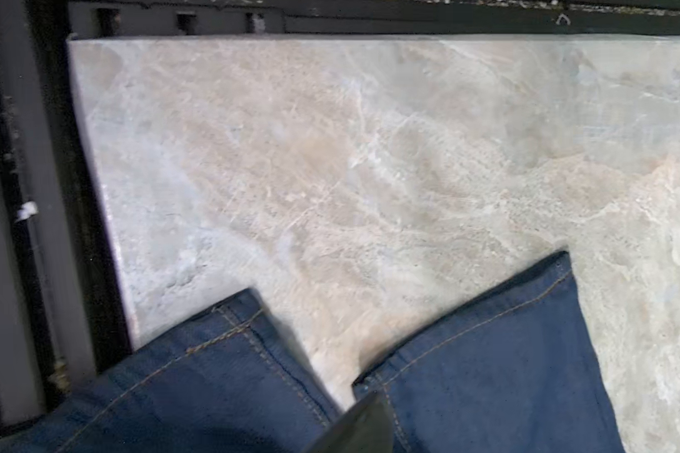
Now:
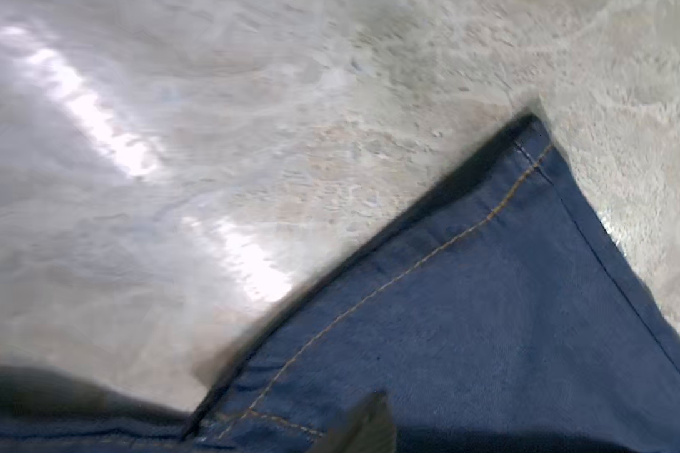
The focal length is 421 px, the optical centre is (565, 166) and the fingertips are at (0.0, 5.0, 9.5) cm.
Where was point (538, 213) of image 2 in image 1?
[561, 306]
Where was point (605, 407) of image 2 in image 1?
out of view
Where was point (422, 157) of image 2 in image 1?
[509, 259]
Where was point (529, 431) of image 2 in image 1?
out of view
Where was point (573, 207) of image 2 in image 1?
[576, 315]
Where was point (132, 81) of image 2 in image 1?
[420, 189]
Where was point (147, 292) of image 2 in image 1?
[370, 291]
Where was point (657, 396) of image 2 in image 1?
out of view
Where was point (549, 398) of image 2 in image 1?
out of view
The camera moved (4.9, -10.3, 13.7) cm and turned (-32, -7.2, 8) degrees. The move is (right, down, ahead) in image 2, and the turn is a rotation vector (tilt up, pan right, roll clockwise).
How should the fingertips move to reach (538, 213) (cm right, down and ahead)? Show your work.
Same point in image 1: (561, 306)
Lens distortion: small, but non-square pixels can throw off triangulation
Depth ≈ 18.4 cm
Right of the camera ≈ -1.2 cm
Down from the camera ≈ 1.9 cm
From the fingertips = (right, down, depth) - fingertips = (-1.2, 1.9, 18.4) - (0.0, 5.0, 9.5) = (-1.2, -3.1, 8.9) cm
If I closed now, would that point be between the fingertips? no
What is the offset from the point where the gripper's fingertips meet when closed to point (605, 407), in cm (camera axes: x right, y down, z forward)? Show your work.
Same point in image 1: out of view, so can't triangulate
Depth ≈ 27.4 cm
Right of the camera ≈ 2.6 cm
Down from the camera ≈ 14.6 cm
From the fingertips = (right, down, depth) - fingertips = (2.6, 14.6, 27.4) - (0.0, 5.0, 9.5) = (2.6, 9.6, 17.9) cm
If I closed now, would that point be between the fingertips? no
